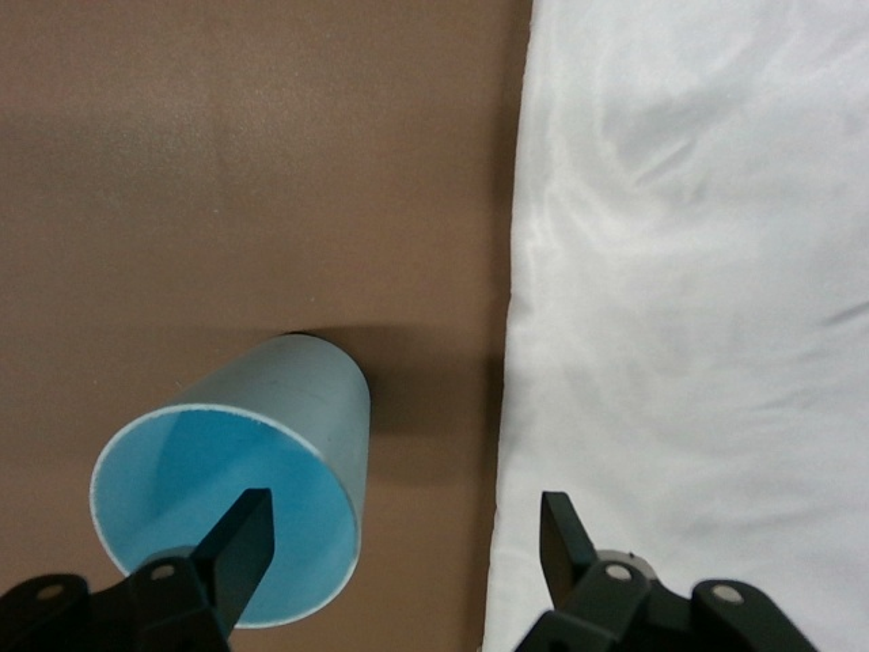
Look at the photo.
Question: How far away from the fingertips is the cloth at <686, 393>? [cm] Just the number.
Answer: 12.4

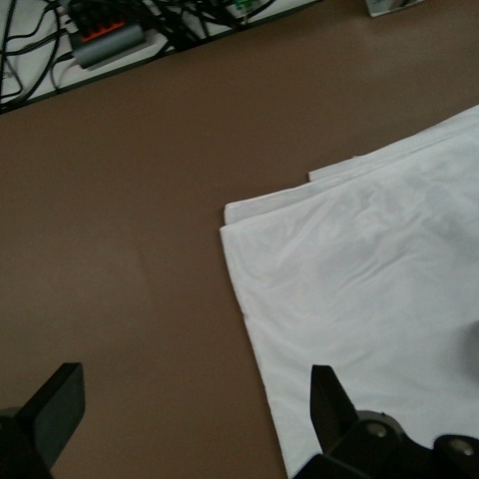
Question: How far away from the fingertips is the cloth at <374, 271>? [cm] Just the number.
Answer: 38.2

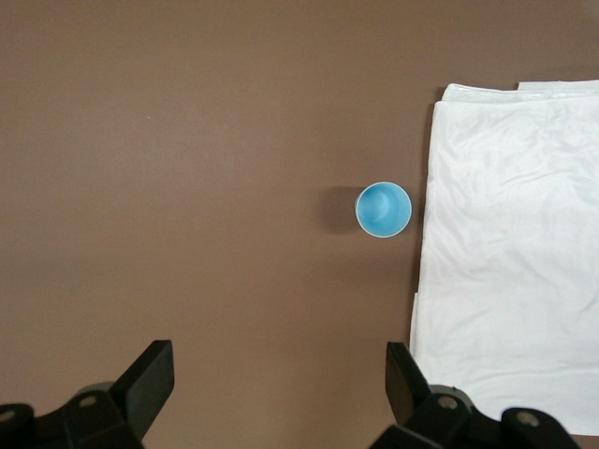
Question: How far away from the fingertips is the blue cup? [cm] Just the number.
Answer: 43.8

